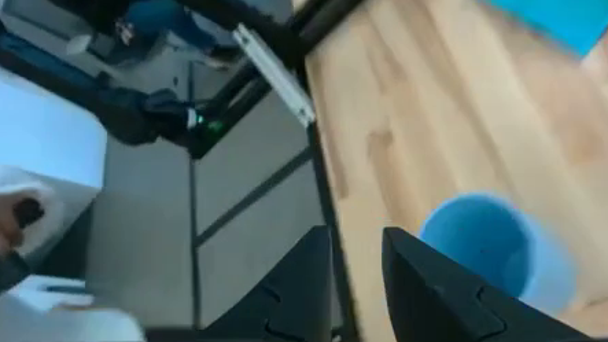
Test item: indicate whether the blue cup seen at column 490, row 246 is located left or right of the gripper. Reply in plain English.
From what I can see, right.
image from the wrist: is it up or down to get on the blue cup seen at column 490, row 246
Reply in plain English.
Move the hand down.
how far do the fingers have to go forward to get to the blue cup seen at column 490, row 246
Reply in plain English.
18.1 cm or so.
